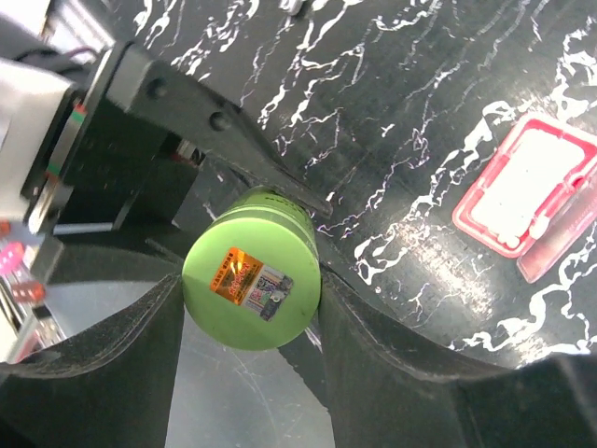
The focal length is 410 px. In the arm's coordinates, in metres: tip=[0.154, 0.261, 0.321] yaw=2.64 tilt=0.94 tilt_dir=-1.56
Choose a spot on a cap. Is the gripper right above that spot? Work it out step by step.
Cap: at (252, 280)
Where the gripper would land: (251, 279)
Error right in the image ≈ 0.004 m
Error up in the image ≈ 0.001 m
Image right, in the arm's axes = (cos(yaw), sin(yaw)) = (cos(2.64), sin(2.64)) = (-0.877, 0.481)
Image up, in the arm's axes = (-sin(yaw), cos(yaw)) = (-0.481, -0.877)
Move = error right * image right + error up * image up = 0.004 * (-0.877, 0.481) + 0.001 * (-0.481, -0.877) = (-0.004, 0.001) m
Goal = tip + move = (0.154, 0.261) + (-0.004, 0.001) = (0.150, 0.262) m
Length of the move = sqrt((-0.004)^2 + 0.001^2) = 0.004 m
Lined up (within 0.02 m)? 0.004 < 0.02, so yes
